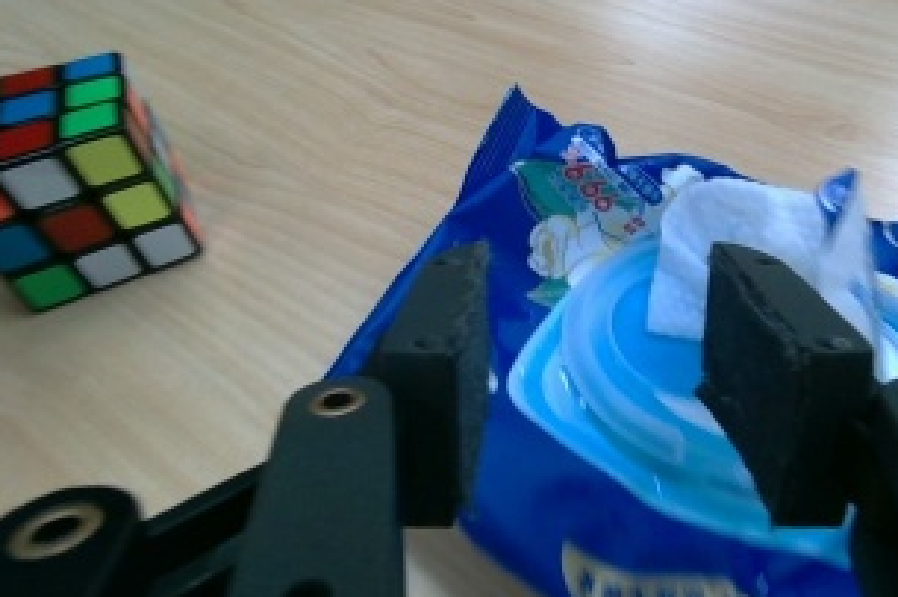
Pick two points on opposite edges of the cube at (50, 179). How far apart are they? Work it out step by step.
True span ≈ 7.5 cm
Opposite edges: (16, 74), (88, 292)
Span in pixels = √((88 - 16)² + (292 - 74)²) = 230 px
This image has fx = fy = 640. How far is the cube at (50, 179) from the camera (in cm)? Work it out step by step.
Distance = focal length · true span / span in pixels = 640 · 7.5 / 230 = 20.9 cm
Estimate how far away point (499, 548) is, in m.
0.132
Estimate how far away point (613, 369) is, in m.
0.163
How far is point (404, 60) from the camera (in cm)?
32.7
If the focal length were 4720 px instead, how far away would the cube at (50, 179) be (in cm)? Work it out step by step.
Distance = focal length · true span / span in pixels = 4720 · 7.5 / 230 = 153.9 cm
